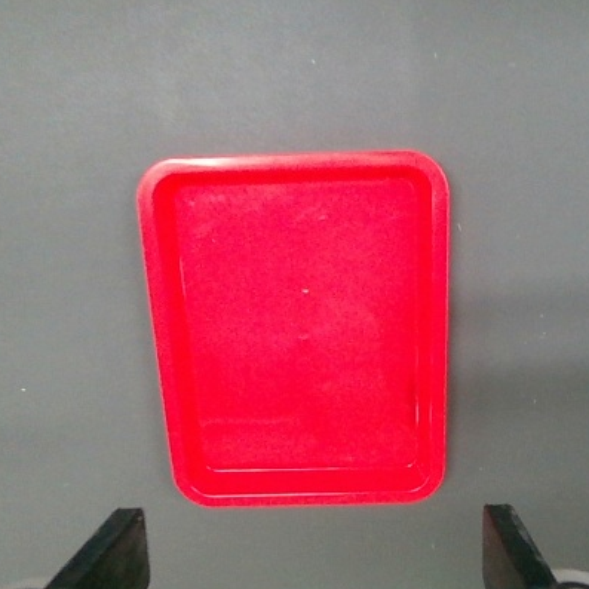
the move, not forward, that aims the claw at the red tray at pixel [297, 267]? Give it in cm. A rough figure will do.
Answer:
4 left, 8 up
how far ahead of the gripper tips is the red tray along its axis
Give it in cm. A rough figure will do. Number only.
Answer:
37
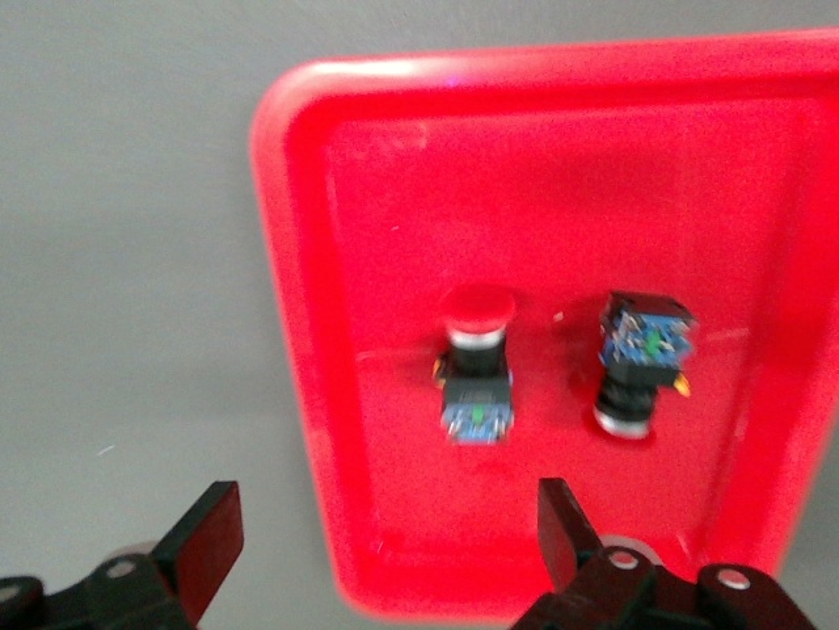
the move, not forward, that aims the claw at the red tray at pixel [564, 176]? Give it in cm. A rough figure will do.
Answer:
7 right, 12 up
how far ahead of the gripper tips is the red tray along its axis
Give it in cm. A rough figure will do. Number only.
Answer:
8
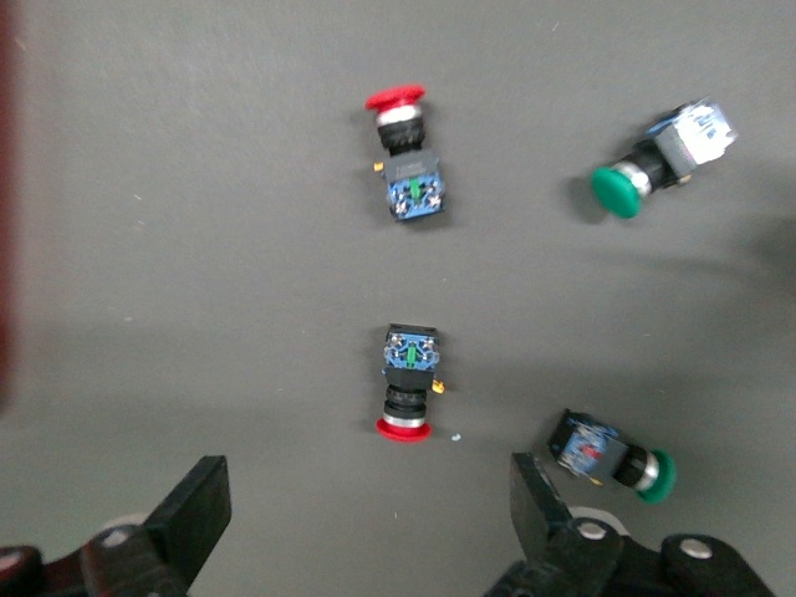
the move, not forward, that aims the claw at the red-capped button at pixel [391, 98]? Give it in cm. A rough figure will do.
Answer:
0 right, 17 up
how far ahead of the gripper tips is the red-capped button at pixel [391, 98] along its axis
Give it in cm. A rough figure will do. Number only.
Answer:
14
